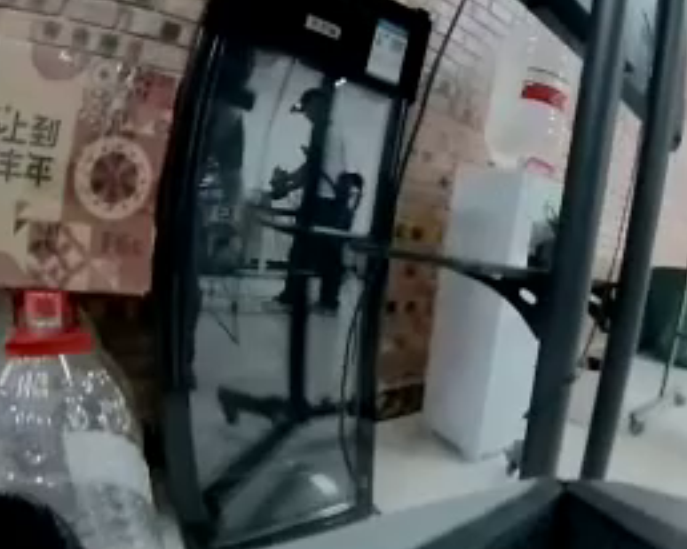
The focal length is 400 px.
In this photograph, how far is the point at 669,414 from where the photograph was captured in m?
1.249

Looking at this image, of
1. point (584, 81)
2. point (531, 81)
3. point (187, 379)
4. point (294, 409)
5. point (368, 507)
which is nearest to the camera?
point (584, 81)

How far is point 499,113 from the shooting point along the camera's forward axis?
1.072 meters

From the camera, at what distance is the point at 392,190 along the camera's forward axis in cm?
72.6

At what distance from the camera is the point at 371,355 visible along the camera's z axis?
30.26 inches

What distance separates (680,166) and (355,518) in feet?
9.848

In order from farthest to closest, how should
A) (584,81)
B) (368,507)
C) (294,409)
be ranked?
(368,507) > (294,409) > (584,81)

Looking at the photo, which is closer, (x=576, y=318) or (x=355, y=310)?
(x=576, y=318)

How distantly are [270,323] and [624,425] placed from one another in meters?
1.325

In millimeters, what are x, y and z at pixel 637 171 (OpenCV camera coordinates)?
(412, -163, 471)

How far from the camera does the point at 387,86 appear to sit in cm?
68.2

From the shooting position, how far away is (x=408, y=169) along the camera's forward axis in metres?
1.204

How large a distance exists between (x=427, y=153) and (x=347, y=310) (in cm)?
68.8

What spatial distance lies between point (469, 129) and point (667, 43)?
844 mm

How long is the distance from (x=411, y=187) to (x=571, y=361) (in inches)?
35.87

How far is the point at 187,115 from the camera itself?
0.577 m

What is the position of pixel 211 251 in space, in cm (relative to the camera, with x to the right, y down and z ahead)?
(-19.0, -3.2, 63.0)

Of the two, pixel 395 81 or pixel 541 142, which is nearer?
pixel 395 81

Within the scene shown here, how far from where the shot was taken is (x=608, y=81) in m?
0.338

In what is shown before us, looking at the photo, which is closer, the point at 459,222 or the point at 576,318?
the point at 576,318

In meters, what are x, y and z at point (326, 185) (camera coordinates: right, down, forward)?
(-0.031, -0.141, 0.678)

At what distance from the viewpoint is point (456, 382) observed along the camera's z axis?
1.103 meters

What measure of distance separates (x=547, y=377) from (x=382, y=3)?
0.653m
